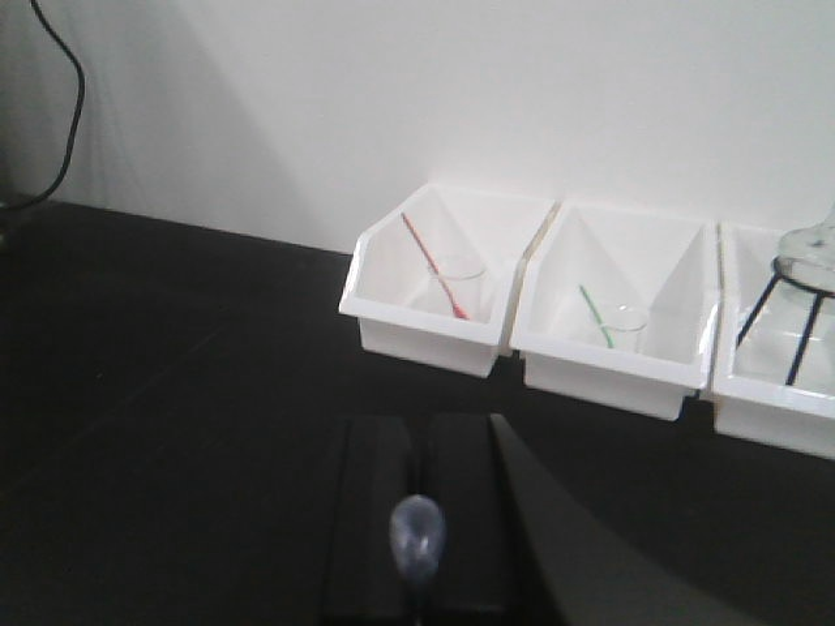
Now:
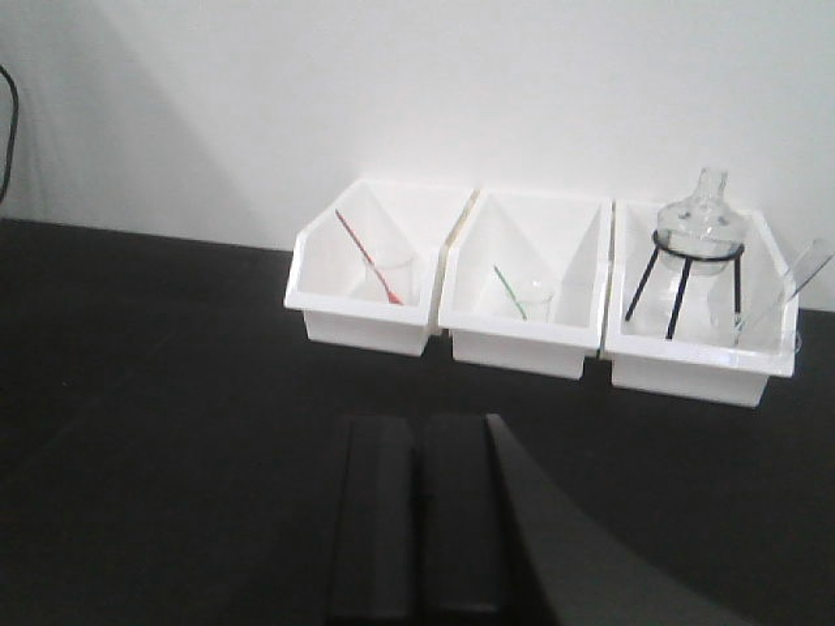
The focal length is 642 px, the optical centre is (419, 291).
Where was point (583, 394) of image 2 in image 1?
[677, 438]
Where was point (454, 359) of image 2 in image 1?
[526, 384]
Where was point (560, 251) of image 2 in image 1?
[649, 274]
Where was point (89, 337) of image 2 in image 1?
[130, 329]
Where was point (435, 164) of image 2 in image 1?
[514, 170]
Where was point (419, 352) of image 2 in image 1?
[485, 373]
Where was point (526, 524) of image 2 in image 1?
on the gripper
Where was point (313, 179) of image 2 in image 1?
[380, 179]
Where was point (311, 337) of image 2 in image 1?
[365, 347]
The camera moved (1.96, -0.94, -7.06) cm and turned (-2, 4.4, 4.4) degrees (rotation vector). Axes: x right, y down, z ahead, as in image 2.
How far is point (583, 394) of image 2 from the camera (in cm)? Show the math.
Same point in image 1: (677, 438)
Lens distortion: small
With the camera's turn undone = (677, 438) rotated by (2, -4.4, -4.4) degrees = (629, 393)
Shift in x = 629 - 583 = 46 px
Pixels from centre = 629 - 419 = 210 px
Depth = (focal length * move right - pixels from centre * move ahead) / shift = (642 * 1.96 - 210 * (-7.06)) / 46 = (1258.32 - (-1482.6)) / 46 = 2740.92 / 46 = 59.6 cm
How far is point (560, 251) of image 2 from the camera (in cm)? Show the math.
Same point in image 1: (649, 274)
Lens distortion: small
With the camera's turn undone = (649, 274) rotated by (2, -4.4, -4.4) degrees = (592, 237)
Shift in x = 592 - 560 = 32 px
Pixels from centre = 592 - 419 = 173 px
Depth = (focal length * move right - pixels from centre * move ahead) / shift = (642 * 1.96 - 173 * (-7.06)) / 32 = (1258.32 - (-1221.38)) / 32 = 2479.7 / 32 = 77.5 cm
